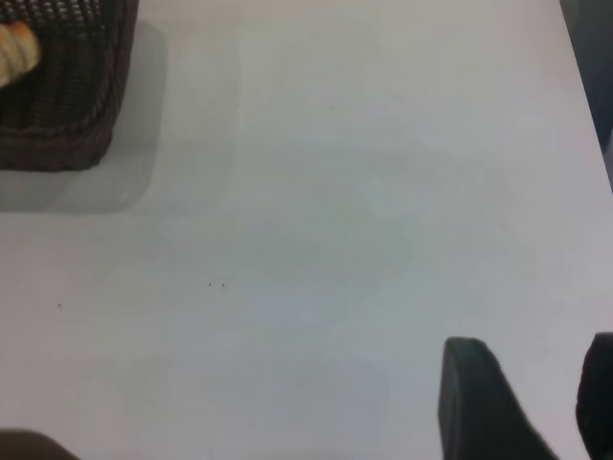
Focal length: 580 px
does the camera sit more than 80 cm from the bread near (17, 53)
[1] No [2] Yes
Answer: [1] No
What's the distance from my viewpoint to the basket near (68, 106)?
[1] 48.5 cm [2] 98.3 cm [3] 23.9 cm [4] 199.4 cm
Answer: [1] 48.5 cm
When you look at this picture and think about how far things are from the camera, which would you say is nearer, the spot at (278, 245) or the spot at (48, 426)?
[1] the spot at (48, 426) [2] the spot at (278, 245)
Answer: [1] the spot at (48, 426)
